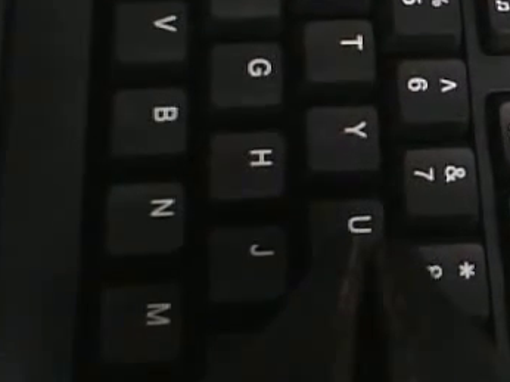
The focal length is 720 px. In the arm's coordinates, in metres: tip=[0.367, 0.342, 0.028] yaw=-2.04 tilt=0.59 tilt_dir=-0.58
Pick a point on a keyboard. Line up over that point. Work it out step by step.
Keyboard: pixel (239, 39)
Spot straight below the gripper: (358, 321)
Error right in the image ≈ -0.025 m
Error up in the image ≈ 0.057 m
Image right, in the arm's axes = (cos(yaw), sin(yaw)) = (cos(-2.04), sin(-2.04)) = (-0.452, -0.892)
Image up, in the arm's axes = (-sin(yaw), cos(yaw)) = (0.892, -0.452)
Move = error right · image right + error up · image up = -0.025 · (-0.452, -0.892) + 0.057 · (0.892, -0.452) = (0.062, -0.003) m
New position = tip + move = (0.367, 0.342) + (0.062, -0.003) = (0.429, 0.339) m
Length of the move = √(0.062² + (-0.003)²) = 0.062 m
Lined up to begin with (within 0.02 m)? 0.062 ≥ 0.02, so no
